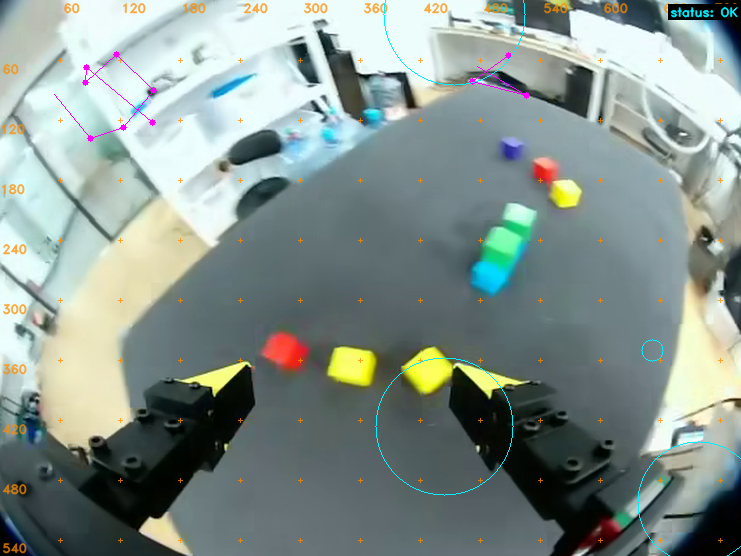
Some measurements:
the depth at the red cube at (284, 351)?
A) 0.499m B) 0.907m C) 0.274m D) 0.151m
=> C
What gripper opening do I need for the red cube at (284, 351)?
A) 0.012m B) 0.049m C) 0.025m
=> B
